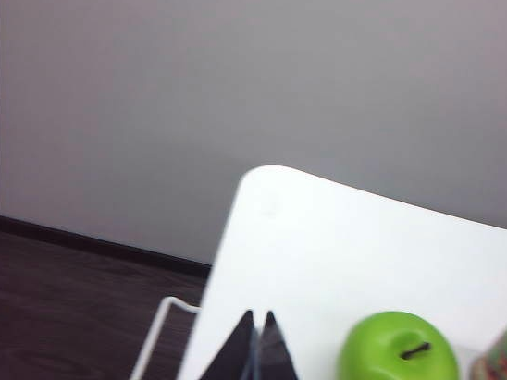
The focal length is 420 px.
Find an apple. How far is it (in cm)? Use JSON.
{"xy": [397, 357], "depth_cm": 26.8}
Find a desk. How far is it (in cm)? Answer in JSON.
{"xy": [364, 250], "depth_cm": 42.7}
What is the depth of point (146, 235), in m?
1.083
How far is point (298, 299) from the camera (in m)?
0.361
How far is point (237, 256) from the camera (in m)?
0.377
